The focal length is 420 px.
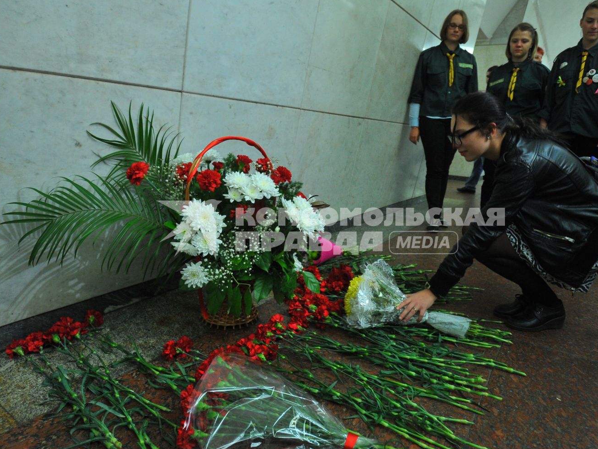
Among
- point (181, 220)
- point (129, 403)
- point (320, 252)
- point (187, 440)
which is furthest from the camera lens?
point (320, 252)

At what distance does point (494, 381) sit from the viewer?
1.49 meters

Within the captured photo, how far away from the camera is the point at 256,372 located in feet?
3.97

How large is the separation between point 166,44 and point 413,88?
8.46 ft

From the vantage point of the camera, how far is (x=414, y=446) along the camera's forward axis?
1160mm

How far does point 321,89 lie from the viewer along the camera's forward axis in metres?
2.81

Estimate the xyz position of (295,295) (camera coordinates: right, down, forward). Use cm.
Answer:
(-1, 32, 189)

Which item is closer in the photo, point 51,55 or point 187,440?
point 187,440

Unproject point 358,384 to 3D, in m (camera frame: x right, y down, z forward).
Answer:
(0.20, 0.54, 1.39)

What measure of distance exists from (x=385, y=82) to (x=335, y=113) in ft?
2.77

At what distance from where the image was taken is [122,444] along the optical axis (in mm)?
1121

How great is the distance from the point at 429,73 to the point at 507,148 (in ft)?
7.10

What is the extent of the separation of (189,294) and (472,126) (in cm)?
152

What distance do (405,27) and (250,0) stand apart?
2033 mm

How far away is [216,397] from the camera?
1111 mm

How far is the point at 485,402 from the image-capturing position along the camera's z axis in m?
1.37

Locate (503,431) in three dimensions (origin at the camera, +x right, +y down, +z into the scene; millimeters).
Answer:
(631, 637, 1231)

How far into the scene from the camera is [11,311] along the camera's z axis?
1.55 meters

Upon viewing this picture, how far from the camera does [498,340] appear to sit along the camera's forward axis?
1783 millimetres

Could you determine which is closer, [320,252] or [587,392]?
[587,392]

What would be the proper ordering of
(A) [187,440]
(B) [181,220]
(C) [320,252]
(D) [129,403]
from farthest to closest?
(C) [320,252] > (B) [181,220] > (D) [129,403] > (A) [187,440]

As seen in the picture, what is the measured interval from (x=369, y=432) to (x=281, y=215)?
79 cm

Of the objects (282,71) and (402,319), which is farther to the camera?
(282,71)
